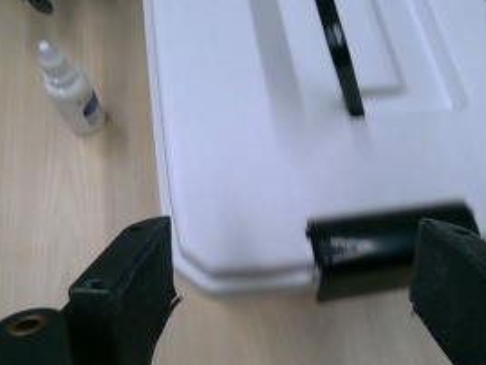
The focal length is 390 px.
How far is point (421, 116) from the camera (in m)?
0.178
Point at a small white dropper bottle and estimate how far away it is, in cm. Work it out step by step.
Pixel: (67, 82)
Opposite edges: (51, 97), (83, 76)
Apparent size = sqrt((83 - 51)^2 + (97 - 76)^2) = 38 px
Real size: about 2.6 cm
Distance = focal length * real size / apparent size = 390 * 2.6 / 38 = 26.7 cm
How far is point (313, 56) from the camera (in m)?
0.184
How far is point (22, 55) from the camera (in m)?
0.349
